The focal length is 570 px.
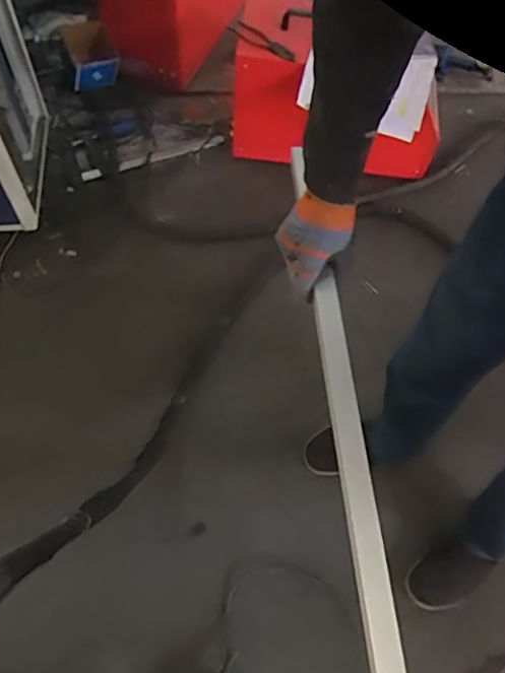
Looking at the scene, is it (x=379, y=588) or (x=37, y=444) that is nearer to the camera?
(x=379, y=588)

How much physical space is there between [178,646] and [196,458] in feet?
1.123

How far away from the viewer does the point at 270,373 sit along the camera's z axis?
1354 millimetres

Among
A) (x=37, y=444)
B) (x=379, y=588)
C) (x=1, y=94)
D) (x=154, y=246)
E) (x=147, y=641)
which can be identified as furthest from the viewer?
(x=154, y=246)

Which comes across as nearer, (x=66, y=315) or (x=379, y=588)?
(x=379, y=588)

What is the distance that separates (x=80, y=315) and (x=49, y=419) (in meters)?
0.275

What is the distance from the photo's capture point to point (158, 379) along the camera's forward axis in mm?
1526

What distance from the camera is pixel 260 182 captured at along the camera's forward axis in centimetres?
170.9

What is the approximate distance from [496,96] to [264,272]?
99.8 cm

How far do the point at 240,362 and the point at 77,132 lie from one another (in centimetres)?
85.3

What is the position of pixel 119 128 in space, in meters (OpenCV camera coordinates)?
(-0.391, -0.612, 1.647)

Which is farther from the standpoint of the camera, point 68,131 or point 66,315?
point 68,131

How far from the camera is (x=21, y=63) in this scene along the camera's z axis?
1451mm

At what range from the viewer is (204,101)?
165.0cm

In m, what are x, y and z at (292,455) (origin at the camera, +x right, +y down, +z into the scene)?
(0.089, 0.265, 1.302)

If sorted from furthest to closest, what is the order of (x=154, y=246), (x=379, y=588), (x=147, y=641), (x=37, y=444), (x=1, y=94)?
(x=154, y=246) → (x=37, y=444) → (x=1, y=94) → (x=147, y=641) → (x=379, y=588)

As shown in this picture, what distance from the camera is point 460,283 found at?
0.736 meters

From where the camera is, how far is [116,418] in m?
1.470

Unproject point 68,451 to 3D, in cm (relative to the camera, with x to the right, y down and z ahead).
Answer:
(-44.5, 27.6, 140.8)

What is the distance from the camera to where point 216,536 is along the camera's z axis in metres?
1.185

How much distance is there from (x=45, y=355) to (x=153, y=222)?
46.0 centimetres

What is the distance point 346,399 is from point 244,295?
2.709 feet

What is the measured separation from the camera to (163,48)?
162.9 centimetres
